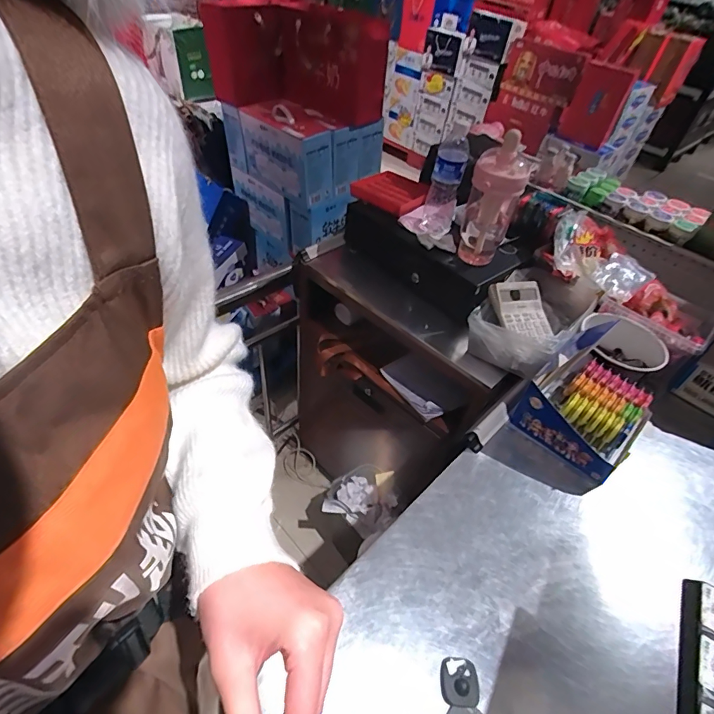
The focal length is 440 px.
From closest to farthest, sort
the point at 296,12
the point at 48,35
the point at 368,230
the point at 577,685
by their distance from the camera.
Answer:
the point at 48,35 → the point at 577,685 → the point at 368,230 → the point at 296,12

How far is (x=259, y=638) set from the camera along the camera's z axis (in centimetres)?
24.2

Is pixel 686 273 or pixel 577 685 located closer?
pixel 577 685

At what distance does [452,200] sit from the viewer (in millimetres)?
1012

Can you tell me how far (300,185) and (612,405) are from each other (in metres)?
1.081

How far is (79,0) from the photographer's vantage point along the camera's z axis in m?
0.181

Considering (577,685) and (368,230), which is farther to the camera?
(368,230)

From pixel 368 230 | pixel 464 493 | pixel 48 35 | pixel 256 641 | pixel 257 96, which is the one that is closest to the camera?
pixel 48 35

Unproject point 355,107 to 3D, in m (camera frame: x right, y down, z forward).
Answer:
(-0.004, -0.721, 1.267)

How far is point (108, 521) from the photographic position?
199 millimetres

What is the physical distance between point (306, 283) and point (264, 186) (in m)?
0.619

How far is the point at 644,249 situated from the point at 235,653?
1.255 m

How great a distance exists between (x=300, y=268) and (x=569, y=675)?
93.1 cm

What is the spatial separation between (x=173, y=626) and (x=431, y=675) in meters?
0.309

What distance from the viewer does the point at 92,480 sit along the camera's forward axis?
0.634ft

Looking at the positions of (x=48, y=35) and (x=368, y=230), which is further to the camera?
(x=368, y=230)

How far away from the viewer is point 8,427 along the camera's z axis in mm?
167

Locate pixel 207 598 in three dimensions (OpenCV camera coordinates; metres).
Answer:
(-0.088, 0.142, 0.257)

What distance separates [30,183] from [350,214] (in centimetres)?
96.2

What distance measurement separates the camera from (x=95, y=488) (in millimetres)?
194

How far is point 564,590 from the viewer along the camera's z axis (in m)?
0.591

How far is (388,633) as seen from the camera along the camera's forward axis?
20.64 inches

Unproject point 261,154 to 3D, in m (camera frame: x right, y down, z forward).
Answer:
(-0.316, -0.672, 1.456)
